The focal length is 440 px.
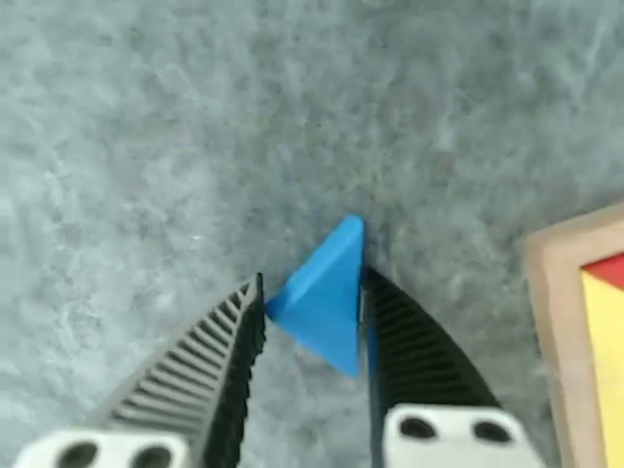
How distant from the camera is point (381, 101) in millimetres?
109

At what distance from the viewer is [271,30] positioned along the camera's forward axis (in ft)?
0.336

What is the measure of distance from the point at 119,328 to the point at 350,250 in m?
0.069

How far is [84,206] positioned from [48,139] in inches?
0.70

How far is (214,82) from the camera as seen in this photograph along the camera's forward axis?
0.106 metres

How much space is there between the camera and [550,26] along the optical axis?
0.105 m

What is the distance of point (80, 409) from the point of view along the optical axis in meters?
0.134

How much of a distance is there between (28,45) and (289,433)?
0.127 meters

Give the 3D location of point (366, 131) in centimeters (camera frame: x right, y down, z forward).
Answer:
(1.4, -2.6, 11.1)

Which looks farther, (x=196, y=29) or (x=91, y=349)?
(x=91, y=349)

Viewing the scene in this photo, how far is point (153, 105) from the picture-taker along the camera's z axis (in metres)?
0.107

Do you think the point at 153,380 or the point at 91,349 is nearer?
the point at 153,380

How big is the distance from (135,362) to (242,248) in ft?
0.157

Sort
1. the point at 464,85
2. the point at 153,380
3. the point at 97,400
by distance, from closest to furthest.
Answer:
the point at 153,380
the point at 464,85
the point at 97,400

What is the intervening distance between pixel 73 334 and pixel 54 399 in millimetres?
24

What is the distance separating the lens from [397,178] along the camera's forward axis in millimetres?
115

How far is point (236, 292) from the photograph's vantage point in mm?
113

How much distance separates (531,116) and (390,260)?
0.051 m

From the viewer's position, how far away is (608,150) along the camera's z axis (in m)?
0.115

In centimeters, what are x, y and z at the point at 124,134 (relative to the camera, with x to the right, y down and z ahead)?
(-4.6, -2.5, 10.9)

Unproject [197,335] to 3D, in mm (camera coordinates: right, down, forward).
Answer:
(-26, 23, 99)

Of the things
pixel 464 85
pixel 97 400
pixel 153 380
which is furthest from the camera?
pixel 97 400
